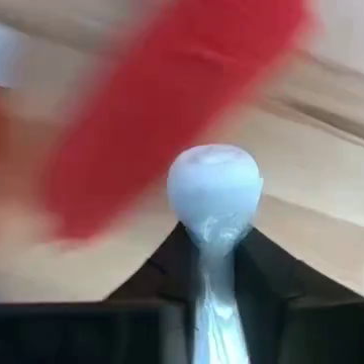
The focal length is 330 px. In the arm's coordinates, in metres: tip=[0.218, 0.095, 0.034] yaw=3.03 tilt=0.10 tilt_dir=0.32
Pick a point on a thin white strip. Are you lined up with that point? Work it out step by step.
Thin white strip: pixel (216, 265)
Going straight down, the gripper lands at: (222, 176)
Error right in the picture ≈ -0.001 m
Error up in the picture ≈ 0.001 m
Picture right, in the arm's axes = (cos(yaw), sin(yaw)) = (cos(3.03), sin(3.03)) = (-0.994, 0.111)
Picture up, in the arm's axes = (-sin(yaw), cos(yaw)) = (-0.111, -0.994)
Move = error right × picture right + error up × picture up = -0.001 × (-0.994, 0.111) + 0.001 × (-0.111, -0.994) = (0.001, -0.001) m
New position = tip + move = (0.218, 0.095) + (0.001, -0.001) = (0.219, 0.094) m
Length of the move = √(0.001² + (-0.001)²) = 0.001 m
Lined up (within 0.02 m)? 0.001 < 0.02, so yes
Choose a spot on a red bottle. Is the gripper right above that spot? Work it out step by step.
Red bottle: pixel (171, 111)
Going straight down, the gripper lands at: (222, 176)
Error right in the picture ≈ -0.023 m
Error up in the picture ≈ 0.033 m
Picture right, in the arm's axes = (cos(yaw), sin(yaw)) = (cos(3.03), sin(3.03)) = (-0.994, 0.111)
Picture up, in the arm's axes = (-sin(yaw), cos(yaw)) = (-0.111, -0.994)
Move = error right × picture right + error up × picture up = -0.023 × (-0.994, 0.111) + 0.033 × (-0.111, -0.994) = (0.019, -0.035) m
New position = tip + move = (0.218, 0.095) + (0.019, -0.035) = (0.237, 0.060) m
Length of the move = √(0.019² + (-0.035)²) = 0.040 m
Lined up (within 0.02 m)? 0.040 ≥ 0.02, so no
